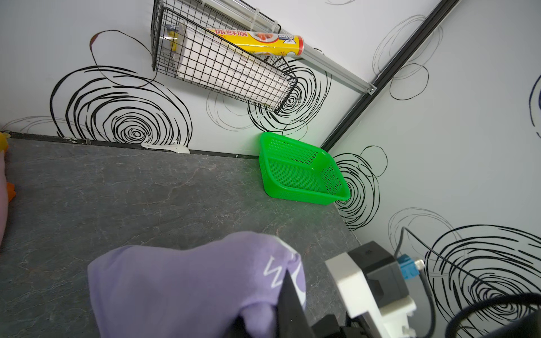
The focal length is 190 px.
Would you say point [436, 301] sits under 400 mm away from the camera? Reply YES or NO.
NO
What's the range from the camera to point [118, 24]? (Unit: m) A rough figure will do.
about 0.38 m
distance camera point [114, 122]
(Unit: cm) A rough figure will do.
about 51 cm
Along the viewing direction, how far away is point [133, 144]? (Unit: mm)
about 567 mm
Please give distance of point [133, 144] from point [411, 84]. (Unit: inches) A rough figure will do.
about 37 in
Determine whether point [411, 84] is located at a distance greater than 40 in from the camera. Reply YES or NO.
NO
